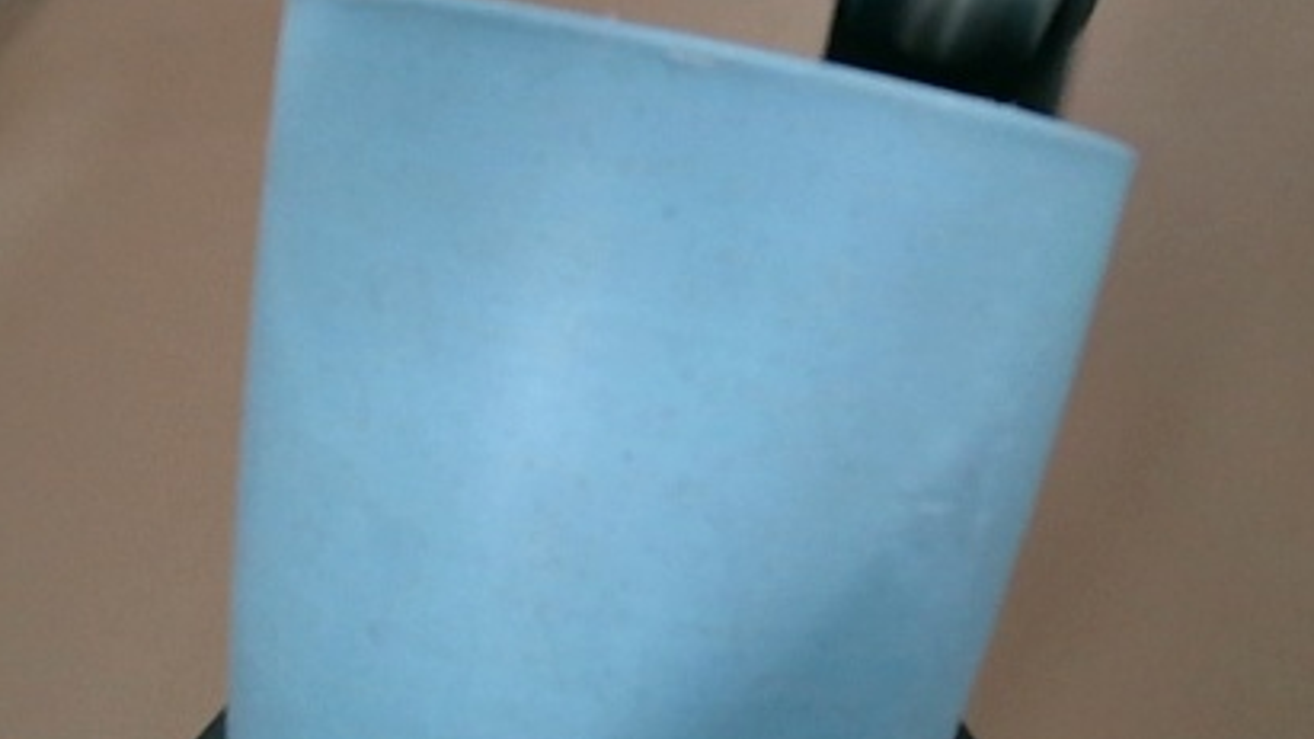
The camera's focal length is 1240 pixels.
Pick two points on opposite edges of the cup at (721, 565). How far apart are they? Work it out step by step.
Actual size ≈ 7.3 cm
Edge pixels: (240, 502), (995, 601)
Size in the image = √((995 − 240)² + (601 − 502)²) = 761 px
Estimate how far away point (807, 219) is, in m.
0.10
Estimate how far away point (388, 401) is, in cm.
10.4
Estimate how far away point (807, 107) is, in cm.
9.3
